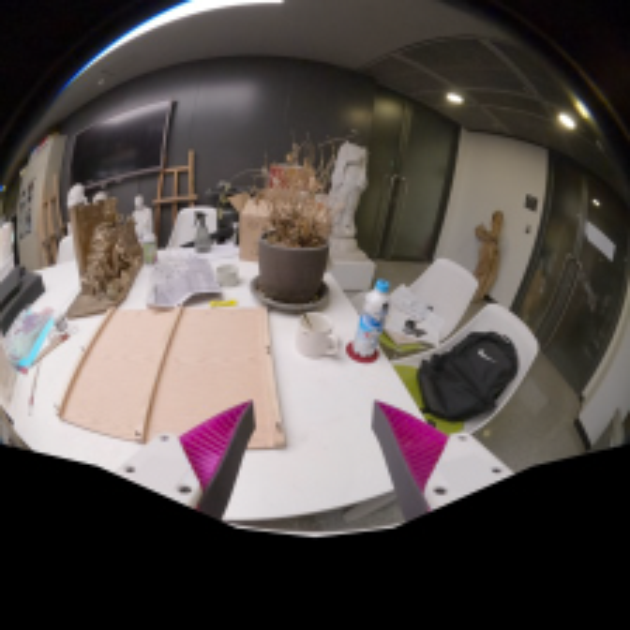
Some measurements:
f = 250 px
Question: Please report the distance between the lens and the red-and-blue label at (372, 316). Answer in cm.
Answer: 56.2

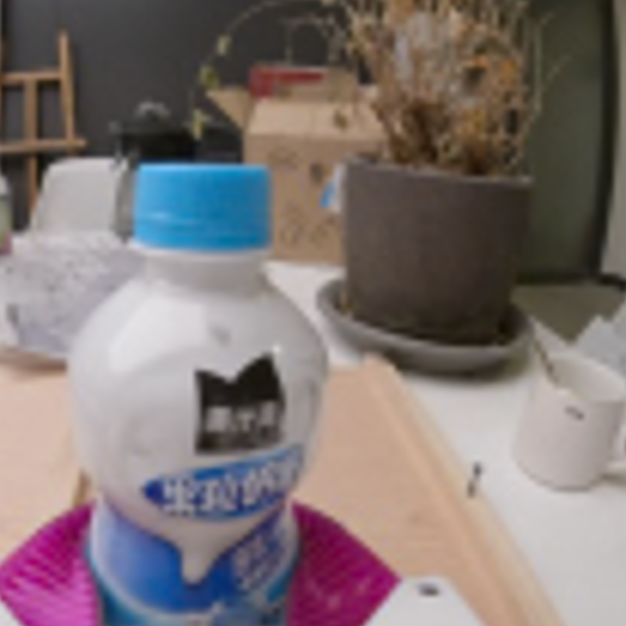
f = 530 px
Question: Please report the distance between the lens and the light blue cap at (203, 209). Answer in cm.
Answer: 8.8

